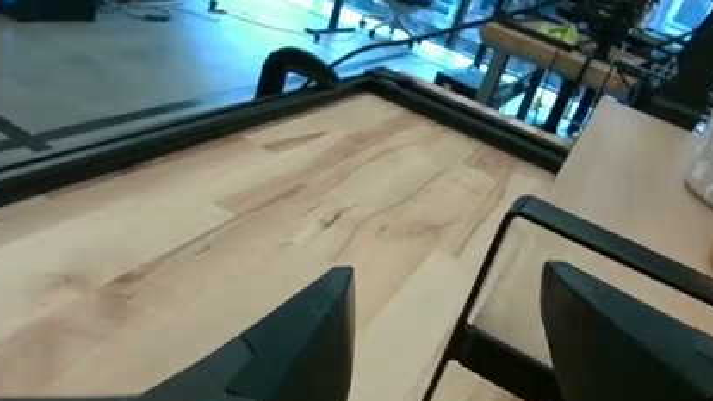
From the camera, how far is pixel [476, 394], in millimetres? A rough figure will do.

The distance from the camera to pixel [476, 394] is 322 millimetres.

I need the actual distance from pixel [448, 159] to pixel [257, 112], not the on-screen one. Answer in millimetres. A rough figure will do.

Straight-line distance, pixel [448, 159] to pixel [257, 112]: 225 millimetres.

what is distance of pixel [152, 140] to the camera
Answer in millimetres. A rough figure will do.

The distance from the camera to pixel [152, 140] is 452 millimetres.

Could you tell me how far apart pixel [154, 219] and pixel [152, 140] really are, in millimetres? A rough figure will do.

The real-world distance between pixel [154, 219] and pixel [152, 140] is approximately 93 millimetres.

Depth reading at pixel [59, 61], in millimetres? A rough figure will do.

The distance between the camera and pixel [59, 61] comes out to 2421 millimetres.

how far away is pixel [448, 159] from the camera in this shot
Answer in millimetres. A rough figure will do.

Measured from the camera, pixel [448, 159] is 650 millimetres away.

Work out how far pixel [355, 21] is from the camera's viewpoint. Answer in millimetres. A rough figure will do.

The depth of pixel [355, 21] is 4029 millimetres.

